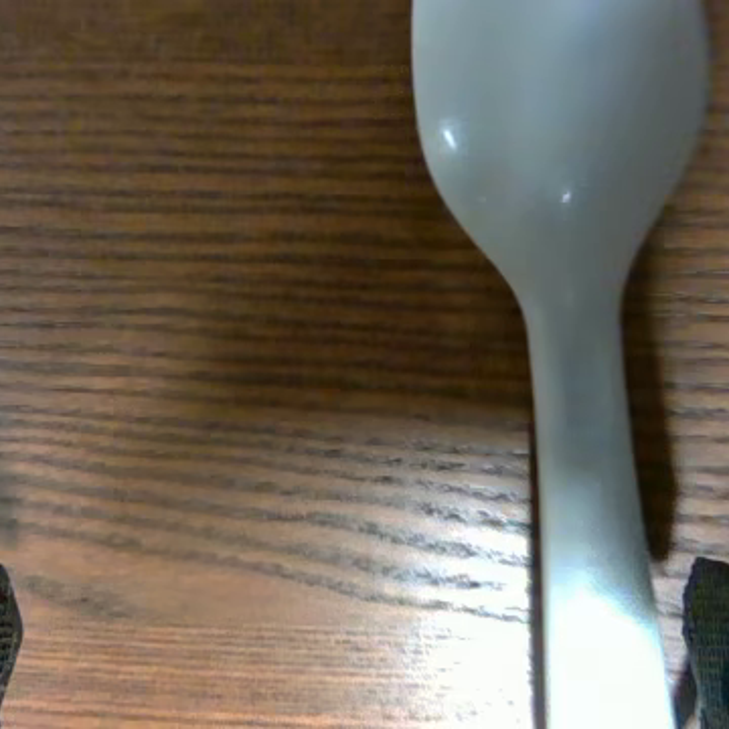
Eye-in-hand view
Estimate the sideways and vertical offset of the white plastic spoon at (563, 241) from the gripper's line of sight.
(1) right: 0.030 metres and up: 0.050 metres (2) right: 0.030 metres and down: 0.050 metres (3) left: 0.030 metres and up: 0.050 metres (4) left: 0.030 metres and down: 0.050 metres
(1)
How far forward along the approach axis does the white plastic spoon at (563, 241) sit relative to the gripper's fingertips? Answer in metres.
0.012 metres
